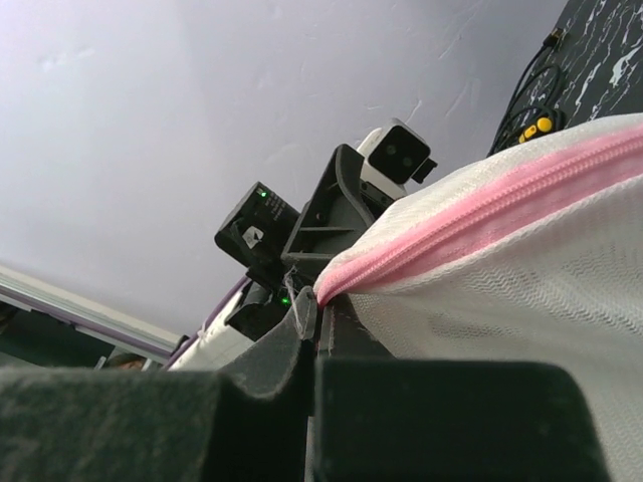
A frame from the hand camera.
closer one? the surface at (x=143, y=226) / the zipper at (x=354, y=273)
zipper at (x=354, y=273)
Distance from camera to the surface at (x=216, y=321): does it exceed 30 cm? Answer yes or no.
yes
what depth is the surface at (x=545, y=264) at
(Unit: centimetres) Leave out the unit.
11.7
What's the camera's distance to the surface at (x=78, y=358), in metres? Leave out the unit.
0.961
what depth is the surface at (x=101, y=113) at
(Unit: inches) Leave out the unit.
29.3
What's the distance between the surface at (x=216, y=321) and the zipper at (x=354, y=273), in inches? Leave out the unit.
15.8
